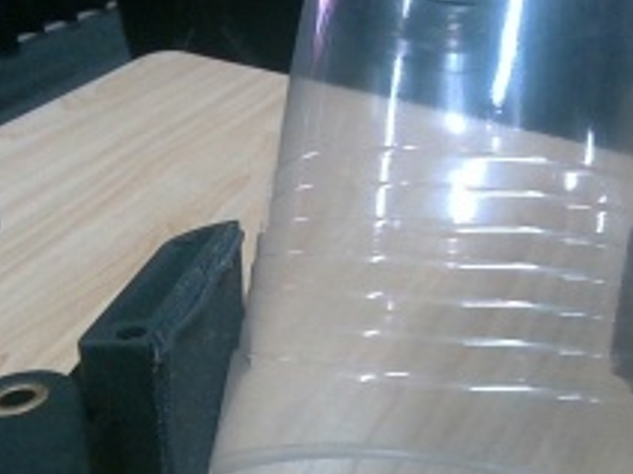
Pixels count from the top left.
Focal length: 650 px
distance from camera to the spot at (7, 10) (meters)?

around 2.206 meters

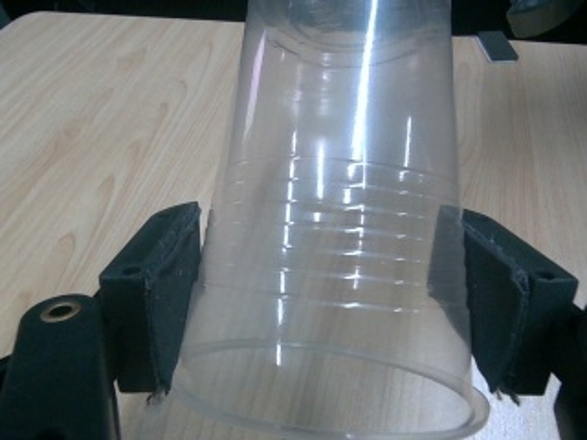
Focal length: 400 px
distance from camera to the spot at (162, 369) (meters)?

around 0.075 meters

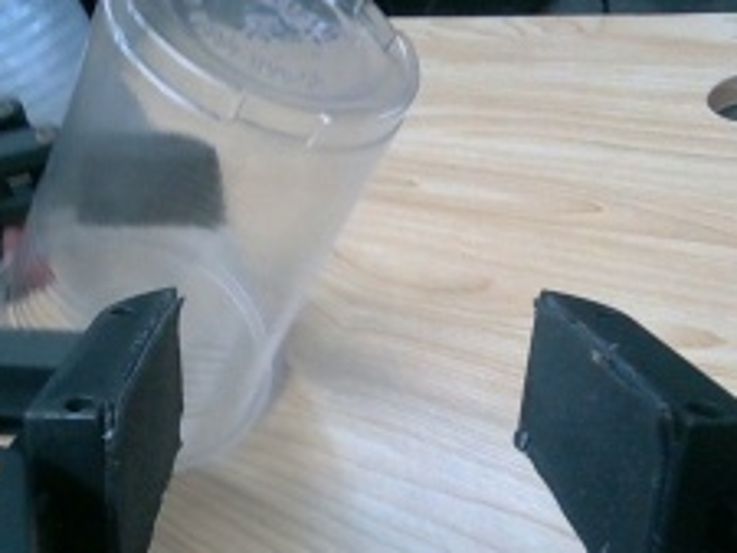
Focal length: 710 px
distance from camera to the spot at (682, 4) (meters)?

around 1.686 meters

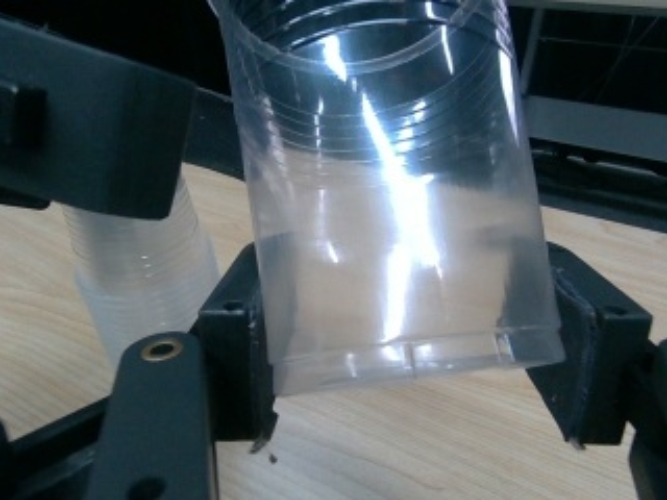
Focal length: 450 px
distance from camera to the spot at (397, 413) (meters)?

around 0.271 meters

